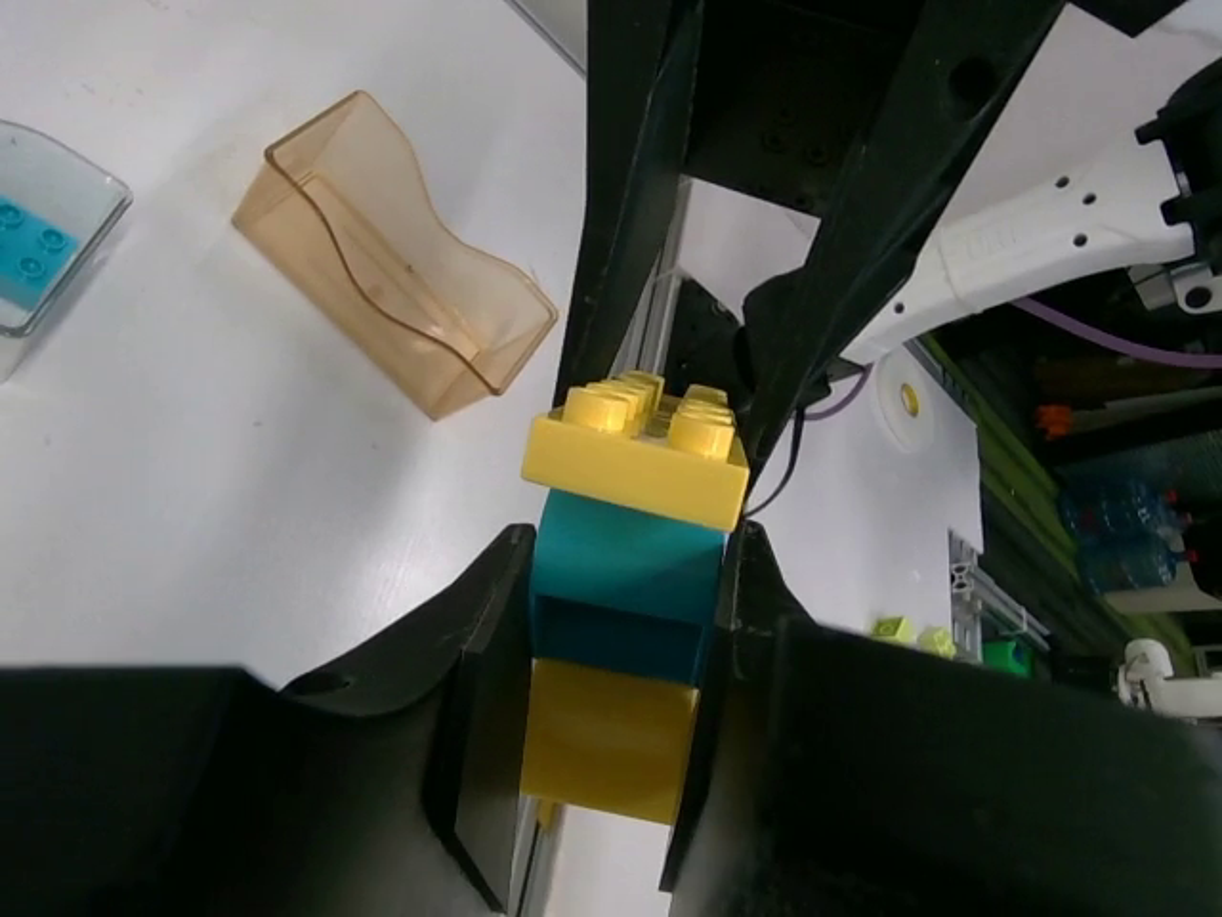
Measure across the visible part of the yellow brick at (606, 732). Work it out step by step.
Physical size ≈ 2.3 cm
Edges: (592, 807), (618, 672)
Size in pixels = sqrt((618 - 592)^2 + (807 - 672)^2) = 137 px
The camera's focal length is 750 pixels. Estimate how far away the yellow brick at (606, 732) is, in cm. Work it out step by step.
Depth = focal length * physical size / size in pixels = 750 * 2.3 / 137 = 12.6 cm
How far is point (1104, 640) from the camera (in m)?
3.997
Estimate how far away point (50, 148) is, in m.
0.336
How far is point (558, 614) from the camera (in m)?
0.131
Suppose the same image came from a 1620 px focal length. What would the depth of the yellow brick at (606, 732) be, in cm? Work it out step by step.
Depth = focal length * physical size / size in pixels = 1620 * 2.3 / 137 = 27.2 cm
